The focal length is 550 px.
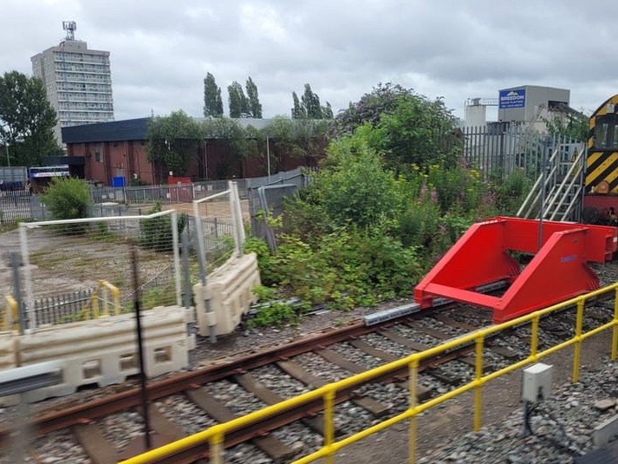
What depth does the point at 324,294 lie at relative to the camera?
9.22m

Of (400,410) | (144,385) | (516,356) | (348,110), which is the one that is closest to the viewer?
(144,385)

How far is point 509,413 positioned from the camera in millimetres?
5602

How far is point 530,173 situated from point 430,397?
40.5 feet

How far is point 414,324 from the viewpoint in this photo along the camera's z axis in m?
7.97

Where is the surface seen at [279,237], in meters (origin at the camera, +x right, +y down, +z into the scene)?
(-0.62, 0.11, 11.66)

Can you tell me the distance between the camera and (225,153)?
158 feet

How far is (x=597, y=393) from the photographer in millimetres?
5851

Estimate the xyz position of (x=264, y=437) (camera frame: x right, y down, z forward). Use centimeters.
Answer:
(-40, 187, 499)

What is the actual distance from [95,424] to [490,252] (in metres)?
6.50

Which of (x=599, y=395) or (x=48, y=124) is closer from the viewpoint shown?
(x=599, y=395)

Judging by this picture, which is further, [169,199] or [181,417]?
[169,199]

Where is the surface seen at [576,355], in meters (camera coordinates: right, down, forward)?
(2.99, 1.38, 6.14)

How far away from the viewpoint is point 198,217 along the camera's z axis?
7747mm

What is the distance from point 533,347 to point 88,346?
184 inches

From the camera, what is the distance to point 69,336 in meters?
5.93

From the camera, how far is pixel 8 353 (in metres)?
5.70

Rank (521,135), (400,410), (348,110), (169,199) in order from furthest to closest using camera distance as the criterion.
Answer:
(169,199) > (348,110) > (521,135) > (400,410)

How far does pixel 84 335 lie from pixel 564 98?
5597 cm

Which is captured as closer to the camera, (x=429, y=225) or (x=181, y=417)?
(x=181, y=417)

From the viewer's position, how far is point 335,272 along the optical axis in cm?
1013

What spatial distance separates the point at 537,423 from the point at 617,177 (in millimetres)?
8415

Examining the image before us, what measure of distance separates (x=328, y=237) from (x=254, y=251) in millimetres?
1688
